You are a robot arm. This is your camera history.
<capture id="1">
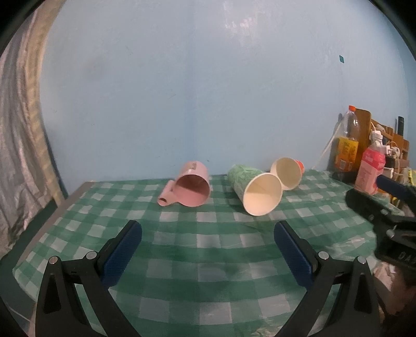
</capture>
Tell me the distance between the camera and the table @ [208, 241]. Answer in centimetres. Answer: 23 cm.
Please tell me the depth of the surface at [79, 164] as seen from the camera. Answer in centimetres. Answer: 39 cm.
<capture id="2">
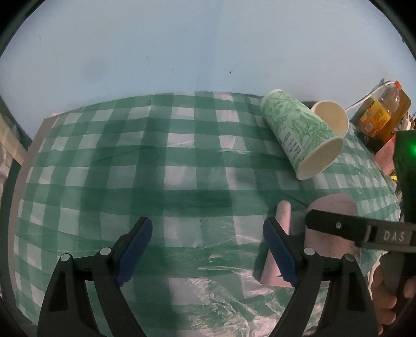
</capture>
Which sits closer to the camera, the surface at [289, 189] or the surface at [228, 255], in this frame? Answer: The surface at [228, 255].
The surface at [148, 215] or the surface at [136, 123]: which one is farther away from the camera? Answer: The surface at [136, 123].
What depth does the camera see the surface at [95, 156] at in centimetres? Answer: 17 cm.
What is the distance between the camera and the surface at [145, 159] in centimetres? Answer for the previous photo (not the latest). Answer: 42 cm.
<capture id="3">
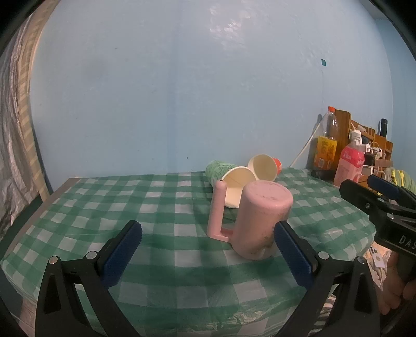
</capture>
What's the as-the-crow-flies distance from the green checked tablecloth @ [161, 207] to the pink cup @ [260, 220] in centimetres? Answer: 20 cm.
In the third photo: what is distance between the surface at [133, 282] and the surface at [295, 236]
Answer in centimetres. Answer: 18 cm.
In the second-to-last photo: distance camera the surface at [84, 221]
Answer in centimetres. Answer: 13 cm.
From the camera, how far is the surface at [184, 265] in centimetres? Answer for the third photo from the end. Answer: 19 cm.
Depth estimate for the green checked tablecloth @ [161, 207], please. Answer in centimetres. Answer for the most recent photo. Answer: 30 cm.
